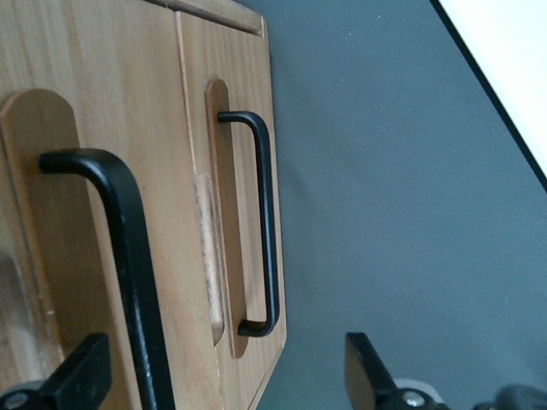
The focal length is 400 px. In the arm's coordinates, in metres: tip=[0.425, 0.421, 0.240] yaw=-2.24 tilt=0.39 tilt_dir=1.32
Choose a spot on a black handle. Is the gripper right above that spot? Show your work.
Black handle: pixel (249, 327)
Where the gripper would land: (334, 185)
Offset right in the picture: about -0.041 m
Offset up in the picture: about -0.085 m
Picture right, in the arm's axes = (cos(yaw), sin(yaw)) = (cos(-2.24), sin(-2.24)) = (-0.620, -0.784)
Picture up, in the arm's axes = (-sin(yaw), cos(yaw)) = (0.784, -0.620)
Move = offset right * picture right + offset up * picture up = -0.041 * (-0.620, -0.784) + (-0.085) * (0.784, -0.620) = (-0.041, 0.085) m
New position = tip + move = (0.425, 0.421) + (-0.041, 0.085) = (0.384, 0.506) m
Length of the move = sqrt((-0.041)^2 + 0.085^2) = 0.094 m
Lined up (within 0.02 m)? 0.094 >= 0.02, so no
